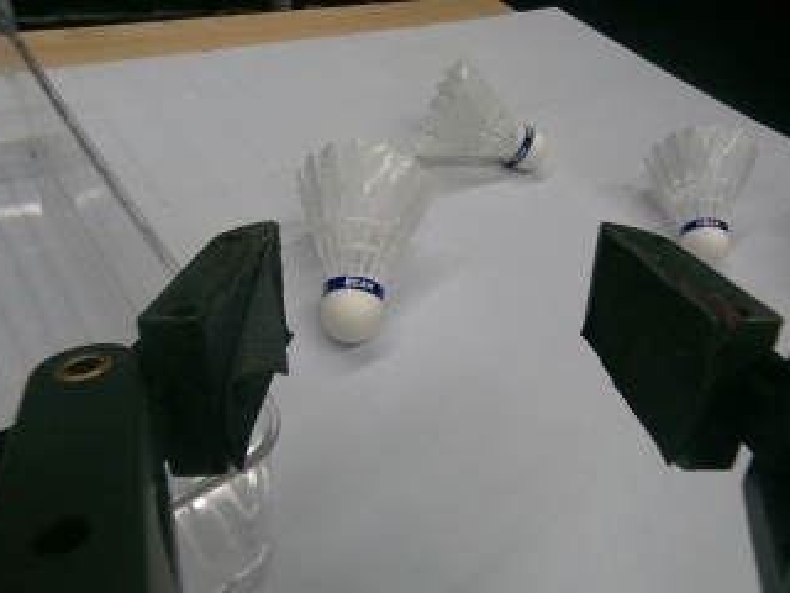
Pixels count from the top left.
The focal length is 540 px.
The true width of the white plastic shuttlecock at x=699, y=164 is 0.05 metres.
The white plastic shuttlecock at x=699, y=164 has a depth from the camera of 0.31 metres.
